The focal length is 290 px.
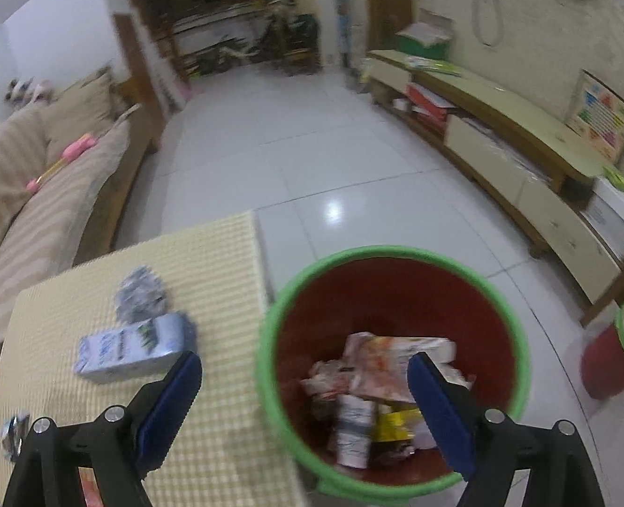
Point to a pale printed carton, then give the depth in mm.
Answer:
[379, 353], 296 mm

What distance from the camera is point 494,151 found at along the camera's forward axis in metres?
0.896

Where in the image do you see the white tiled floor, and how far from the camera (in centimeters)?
[304, 161], 130.8 centimeters

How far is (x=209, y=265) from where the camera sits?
0.339 metres

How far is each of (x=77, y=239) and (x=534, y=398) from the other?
1.361 metres

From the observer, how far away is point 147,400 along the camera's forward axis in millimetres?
70

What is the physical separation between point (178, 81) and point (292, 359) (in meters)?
3.175

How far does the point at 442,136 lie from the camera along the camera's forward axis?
1.215 m

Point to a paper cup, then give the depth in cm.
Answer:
(355,428), 26.8 cm

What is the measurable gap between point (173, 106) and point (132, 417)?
293.3cm

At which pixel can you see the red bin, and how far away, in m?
(393,301), 0.340 m

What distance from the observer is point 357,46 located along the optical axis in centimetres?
222.6

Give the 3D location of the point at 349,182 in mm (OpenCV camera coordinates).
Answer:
(156, -294, 1164)

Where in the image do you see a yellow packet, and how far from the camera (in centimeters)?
[391,426], 29.0 centimeters

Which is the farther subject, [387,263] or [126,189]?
[126,189]

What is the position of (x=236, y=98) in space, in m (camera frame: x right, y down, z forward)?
(-0.645, -1.382, 2.221)

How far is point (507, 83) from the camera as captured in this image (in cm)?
99.9

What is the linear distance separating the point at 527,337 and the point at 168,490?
2.957ft

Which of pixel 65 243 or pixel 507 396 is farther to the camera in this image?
pixel 65 243

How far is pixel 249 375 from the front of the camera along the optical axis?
24.3 centimetres

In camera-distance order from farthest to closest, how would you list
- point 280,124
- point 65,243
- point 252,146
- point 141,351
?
1. point 280,124
2. point 252,146
3. point 65,243
4. point 141,351

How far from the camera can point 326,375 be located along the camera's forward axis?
1.094ft

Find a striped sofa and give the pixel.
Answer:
(13,208)
